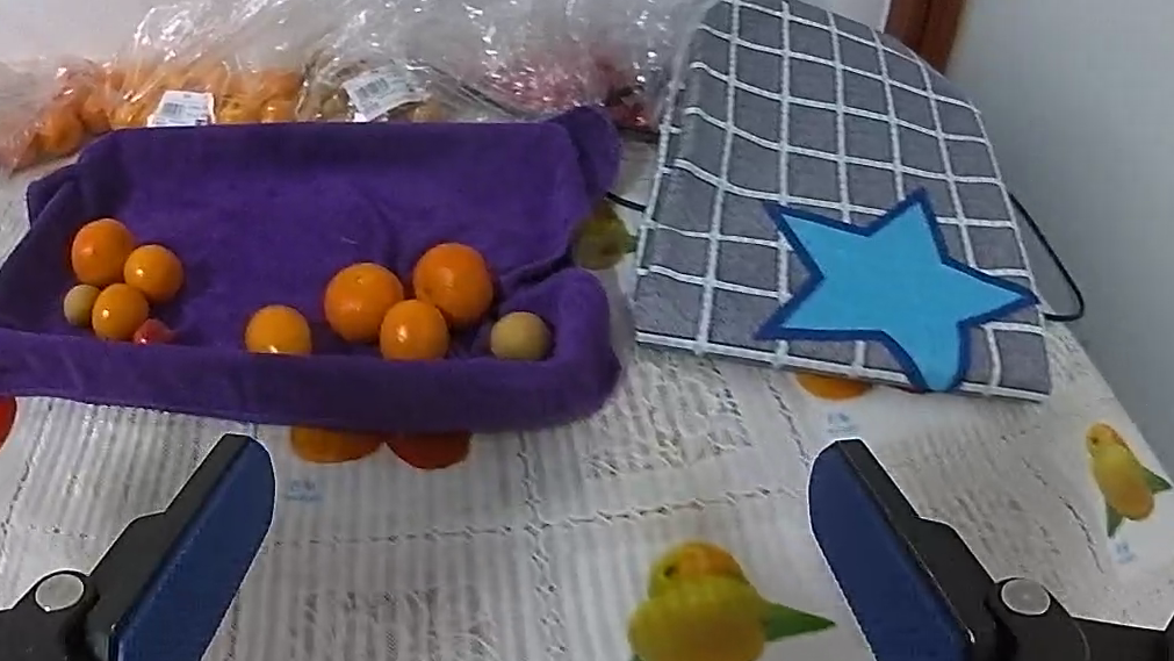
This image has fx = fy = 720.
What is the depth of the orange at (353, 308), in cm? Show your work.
Real size ≈ 3.9 cm
Opposite edges: (338, 334), (380, 266)
Apparent size = √((380 − 338)² + (334 − 266)²) = 80 px
Distance from the camera = focal length × real size ÷ apparent size = 720 × 3.9 ÷ 80 = 35.1 cm
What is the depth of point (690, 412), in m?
0.319
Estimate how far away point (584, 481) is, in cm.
29.1
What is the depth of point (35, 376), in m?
0.303
